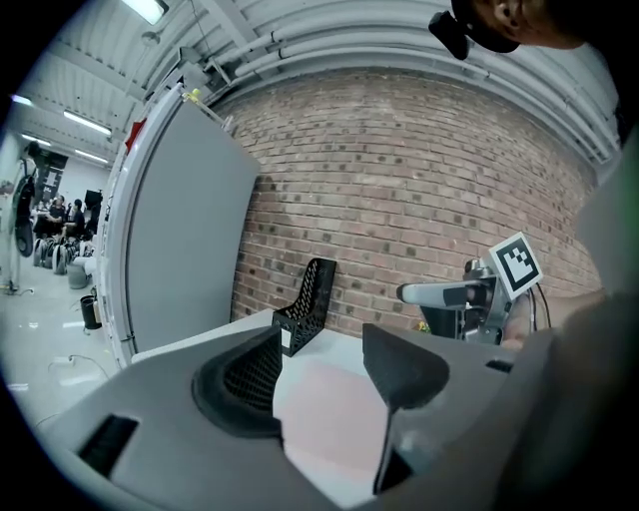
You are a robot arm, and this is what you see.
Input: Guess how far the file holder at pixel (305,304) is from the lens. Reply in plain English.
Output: The file holder at pixel (305,304) is at a depth of 60.2 cm.
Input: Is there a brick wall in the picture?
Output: Yes, there is a brick wall behind the table.
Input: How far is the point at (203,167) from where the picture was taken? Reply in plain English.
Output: The point at (203,167) is at a depth of 43.5 cm.
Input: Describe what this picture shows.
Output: A fisheye view past a gripper's dark jaws shows a black perforated holder on a white table against a brick wall, with a grey partition on the left, a person holding a device with a square black-and-white marker on the right, and people in a room in the background.
